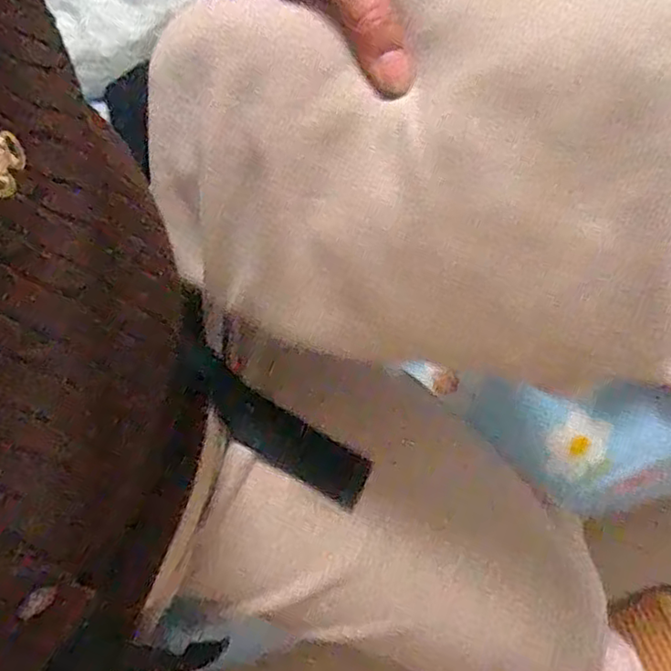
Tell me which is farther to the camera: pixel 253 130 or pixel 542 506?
pixel 542 506

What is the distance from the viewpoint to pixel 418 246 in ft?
0.88

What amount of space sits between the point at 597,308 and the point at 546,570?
0.26 metres

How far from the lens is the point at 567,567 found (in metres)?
0.44

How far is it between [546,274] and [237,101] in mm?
165

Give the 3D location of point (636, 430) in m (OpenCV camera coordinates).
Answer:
(0.263, 0.081, 0.524)

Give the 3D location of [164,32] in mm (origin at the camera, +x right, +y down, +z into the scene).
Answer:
(-86, -155, 311)

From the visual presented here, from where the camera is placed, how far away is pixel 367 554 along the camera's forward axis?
410 mm

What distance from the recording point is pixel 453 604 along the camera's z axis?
410mm

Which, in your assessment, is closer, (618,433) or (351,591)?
(351,591)

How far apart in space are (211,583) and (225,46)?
0.33 meters

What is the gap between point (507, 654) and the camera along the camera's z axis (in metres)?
0.42

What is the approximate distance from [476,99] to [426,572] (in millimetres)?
299

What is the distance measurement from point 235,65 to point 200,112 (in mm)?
29

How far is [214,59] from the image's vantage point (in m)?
0.30

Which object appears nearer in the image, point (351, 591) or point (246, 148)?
point (246, 148)

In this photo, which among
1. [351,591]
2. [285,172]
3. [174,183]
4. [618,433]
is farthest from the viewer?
[618,433]

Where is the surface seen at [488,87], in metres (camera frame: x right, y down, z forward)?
(0.061, -0.099, 0.232)

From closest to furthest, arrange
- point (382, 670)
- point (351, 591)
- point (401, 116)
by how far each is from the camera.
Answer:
point (401, 116) < point (351, 591) < point (382, 670)

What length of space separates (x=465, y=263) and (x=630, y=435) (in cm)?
35.0

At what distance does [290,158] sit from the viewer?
11.13 inches

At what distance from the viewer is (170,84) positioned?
1.009 feet

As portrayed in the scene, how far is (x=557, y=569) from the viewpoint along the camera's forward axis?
0.44m
